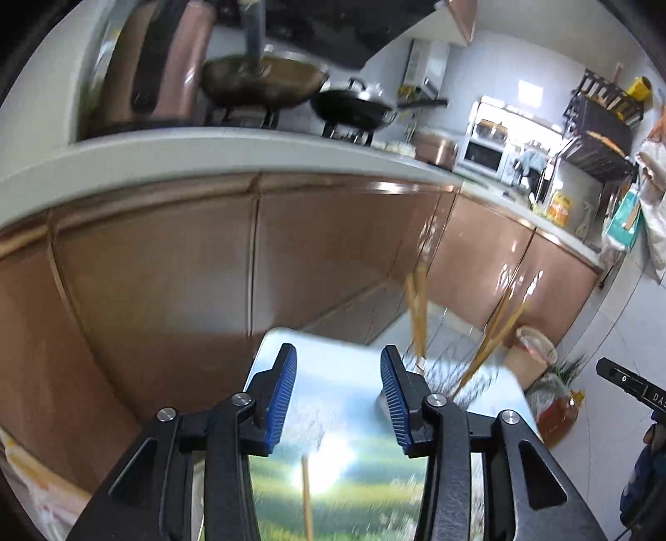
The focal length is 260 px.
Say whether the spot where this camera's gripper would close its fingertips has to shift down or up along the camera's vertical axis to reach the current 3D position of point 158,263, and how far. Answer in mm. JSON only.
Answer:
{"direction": "up", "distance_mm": 57}

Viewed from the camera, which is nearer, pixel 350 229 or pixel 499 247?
pixel 350 229

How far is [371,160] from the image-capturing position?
44.2 centimetres

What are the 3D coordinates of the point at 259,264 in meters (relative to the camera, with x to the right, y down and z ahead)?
(-0.118, -0.028, 0.375)

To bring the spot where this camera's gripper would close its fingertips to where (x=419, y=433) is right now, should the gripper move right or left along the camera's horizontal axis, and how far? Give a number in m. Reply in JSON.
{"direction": "right", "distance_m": 0.025}

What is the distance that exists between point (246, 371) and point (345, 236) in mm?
344

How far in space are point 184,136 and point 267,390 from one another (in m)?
0.240

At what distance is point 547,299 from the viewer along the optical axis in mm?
984

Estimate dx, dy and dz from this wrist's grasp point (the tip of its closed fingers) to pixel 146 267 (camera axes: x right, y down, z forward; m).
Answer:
(-0.211, -0.053, 0.096)

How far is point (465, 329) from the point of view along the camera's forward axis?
4.401 feet

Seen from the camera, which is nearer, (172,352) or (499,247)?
(172,352)

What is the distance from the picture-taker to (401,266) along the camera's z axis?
93.8 centimetres

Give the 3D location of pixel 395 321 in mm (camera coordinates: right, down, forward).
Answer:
(304, 202, 1327)

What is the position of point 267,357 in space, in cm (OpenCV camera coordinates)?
(-12.1, 12.8, 42.1)

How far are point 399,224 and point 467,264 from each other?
716mm

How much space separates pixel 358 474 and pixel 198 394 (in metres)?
0.305

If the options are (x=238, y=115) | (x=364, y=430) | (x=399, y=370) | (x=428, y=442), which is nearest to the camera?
(x=428, y=442)

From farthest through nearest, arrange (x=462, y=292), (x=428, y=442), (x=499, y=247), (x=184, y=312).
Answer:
1. (x=462, y=292)
2. (x=499, y=247)
3. (x=184, y=312)
4. (x=428, y=442)

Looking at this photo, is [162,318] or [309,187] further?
[309,187]

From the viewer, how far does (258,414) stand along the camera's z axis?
72mm

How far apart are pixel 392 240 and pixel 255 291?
0.472 meters

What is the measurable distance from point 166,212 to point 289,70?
38.0 cm

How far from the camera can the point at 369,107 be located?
642mm

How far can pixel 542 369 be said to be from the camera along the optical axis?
2.882 feet

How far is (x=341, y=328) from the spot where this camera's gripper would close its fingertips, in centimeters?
63.6

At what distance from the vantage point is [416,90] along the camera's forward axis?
117.2 cm

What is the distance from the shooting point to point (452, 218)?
120.9cm
